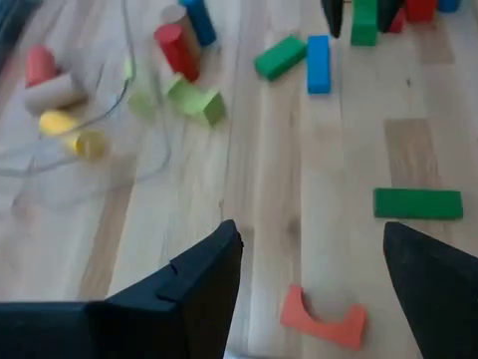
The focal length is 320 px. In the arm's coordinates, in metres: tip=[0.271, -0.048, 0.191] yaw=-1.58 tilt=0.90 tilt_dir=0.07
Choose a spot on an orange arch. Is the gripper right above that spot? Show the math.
Orange arch: pixel (327, 330)
Going straight down, the gripper lands at: (316, 315)
Offset right in the picture ~ 0.007 m
Offset up in the picture ~ -0.011 m
Picture right, in the arm's axes = (cos(yaw), sin(yaw)) = (cos(-1.58), sin(-1.58)) = (-0.009, -1.000)
Picture up, in the arm's axes = (-sin(yaw), cos(yaw)) = (1.000, -0.009)
Move = offset right * picture right + offset up * picture up = 0.007 * (-0.009, -1.000) + (-0.011) * (1.000, -0.009) = (-0.011, -0.007) m
Target = tip + move = (0.271, -0.048) + (-0.011, -0.007) = (0.260, -0.055) m
Length of the move = sqrt((-0.011)**2 + (-0.007)**2) = 0.013 m
Lined up (within 0.02 m)? 0.013 < 0.02, so yes
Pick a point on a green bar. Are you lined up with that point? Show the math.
Green bar: pixel (418, 203)
Going straight down, the gripper lands at: (316, 315)
Offset right in the picture ~ 0.095 m
Offset up in the picture ~ 0.092 m
Picture right, in the arm's axes = (cos(yaw), sin(yaw)) = (cos(-1.58), sin(-1.58)) = (-0.009, -1.000)
Picture up, in the arm's axes = (-sin(yaw), cos(yaw)) = (1.000, -0.009)
Move = offset right * picture right + offset up * picture up = 0.095 * (-0.009, -1.000) + 0.092 * (1.000, -0.009) = (0.091, -0.096) m
Target = tip + move = (0.271, -0.048) + (0.091, -0.096) = (0.362, -0.144) m
Length of the move = sqrt(0.091**2 + (-0.096)**2) = 0.132 m
Lined up (within 0.02 m)? 0.132 >= 0.02, so no
